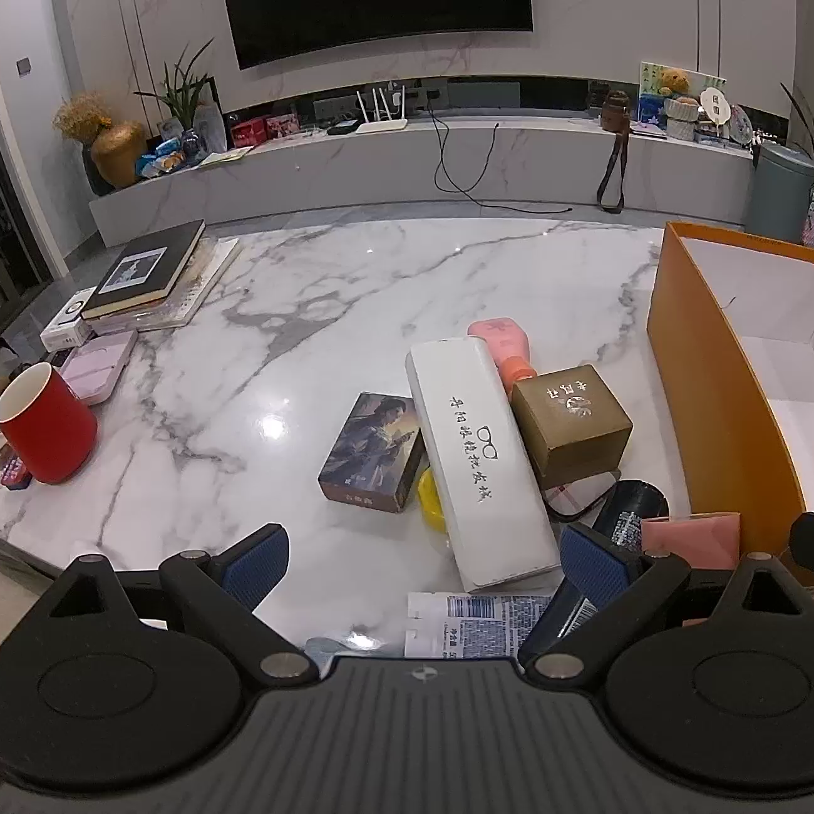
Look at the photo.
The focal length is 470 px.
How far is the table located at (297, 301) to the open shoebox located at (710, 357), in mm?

411 mm

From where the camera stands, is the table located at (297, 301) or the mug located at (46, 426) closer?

the mug

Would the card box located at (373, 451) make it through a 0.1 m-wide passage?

yep

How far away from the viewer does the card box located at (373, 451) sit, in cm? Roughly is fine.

32 cm

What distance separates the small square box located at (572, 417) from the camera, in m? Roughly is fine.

0.28 m

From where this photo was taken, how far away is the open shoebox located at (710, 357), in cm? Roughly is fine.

26 cm

